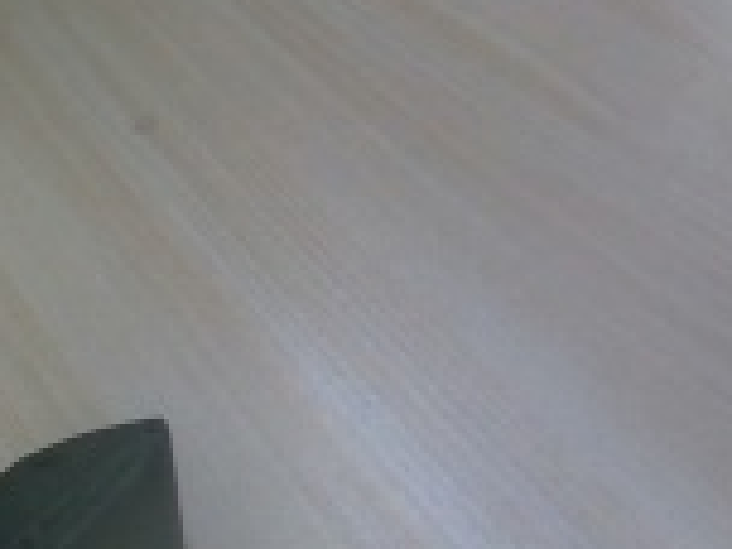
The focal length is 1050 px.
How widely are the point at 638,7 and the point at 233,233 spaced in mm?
111

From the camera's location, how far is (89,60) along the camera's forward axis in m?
0.279

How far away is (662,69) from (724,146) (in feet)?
0.097

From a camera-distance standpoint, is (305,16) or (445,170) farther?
(305,16)

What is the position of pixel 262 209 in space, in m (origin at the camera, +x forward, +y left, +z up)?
(0.229, 0.020, 0.013)

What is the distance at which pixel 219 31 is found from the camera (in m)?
0.276

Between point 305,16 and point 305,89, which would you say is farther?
point 305,16

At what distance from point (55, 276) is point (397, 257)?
0.228 feet

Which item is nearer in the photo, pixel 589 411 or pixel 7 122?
pixel 589 411

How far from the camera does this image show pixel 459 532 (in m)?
0.166

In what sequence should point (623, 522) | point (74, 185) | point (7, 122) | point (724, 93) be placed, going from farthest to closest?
point (7, 122), point (74, 185), point (724, 93), point (623, 522)

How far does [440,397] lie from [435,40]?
0.348 feet

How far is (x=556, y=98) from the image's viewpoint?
0.772ft

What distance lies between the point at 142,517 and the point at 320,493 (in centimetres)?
9.2

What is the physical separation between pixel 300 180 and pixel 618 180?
67 mm

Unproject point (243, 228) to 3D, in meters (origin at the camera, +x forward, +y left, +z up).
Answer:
(0.226, 0.024, 0.009)

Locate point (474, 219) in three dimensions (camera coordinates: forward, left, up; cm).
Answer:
(21.5, -2.2, 1.1)

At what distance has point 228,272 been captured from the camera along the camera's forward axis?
21.8 centimetres

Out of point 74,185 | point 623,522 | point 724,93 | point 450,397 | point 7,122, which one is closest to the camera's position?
point 623,522

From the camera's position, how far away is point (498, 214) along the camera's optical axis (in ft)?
0.702

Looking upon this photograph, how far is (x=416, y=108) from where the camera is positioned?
242 mm

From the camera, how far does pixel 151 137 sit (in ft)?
0.829

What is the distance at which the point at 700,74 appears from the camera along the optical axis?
0.758 feet
